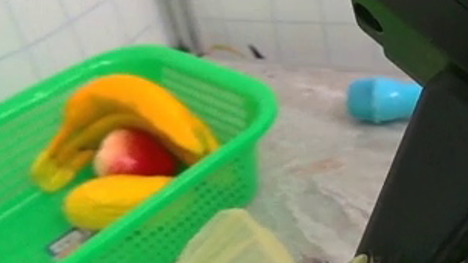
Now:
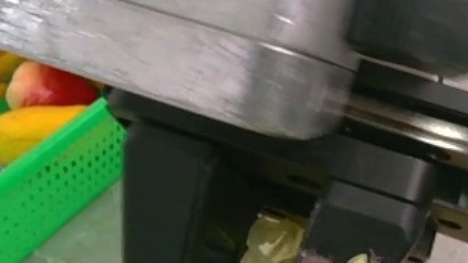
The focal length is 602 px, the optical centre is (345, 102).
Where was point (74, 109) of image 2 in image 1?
[158, 180]
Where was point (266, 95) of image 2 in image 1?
moved
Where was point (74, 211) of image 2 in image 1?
out of view
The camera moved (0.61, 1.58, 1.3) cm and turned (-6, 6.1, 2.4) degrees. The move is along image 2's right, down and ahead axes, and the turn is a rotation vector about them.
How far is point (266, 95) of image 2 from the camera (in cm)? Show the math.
In image 1: it moved, so can't triangulate
Depth by eye ≈ 6.6 cm
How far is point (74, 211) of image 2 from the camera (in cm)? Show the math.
In image 1: out of view, so can't triangulate
Depth by eye ≈ 46.8 cm
